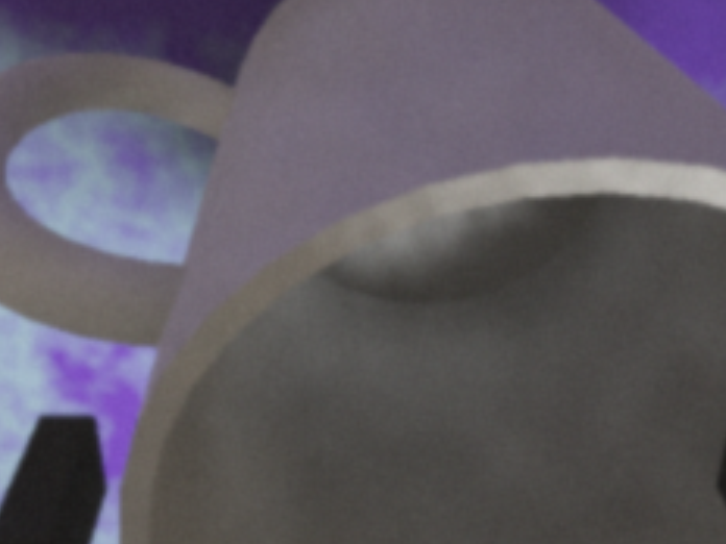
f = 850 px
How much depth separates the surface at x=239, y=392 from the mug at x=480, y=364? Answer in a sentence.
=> The range offset of the mug at x=480, y=364 beyond the surface at x=239, y=392 is 4.3 centimeters.
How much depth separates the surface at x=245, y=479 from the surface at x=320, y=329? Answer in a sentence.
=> The range offset of the surface at x=320, y=329 beyond the surface at x=245, y=479 is 5.1 centimeters.
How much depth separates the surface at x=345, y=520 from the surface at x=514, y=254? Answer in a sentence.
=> The range offset of the surface at x=514, y=254 beyond the surface at x=345, y=520 is 5.6 centimeters.
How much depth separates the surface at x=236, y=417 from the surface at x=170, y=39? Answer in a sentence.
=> The range offset of the surface at x=170, y=39 beyond the surface at x=236, y=417 is 3.7 centimeters.
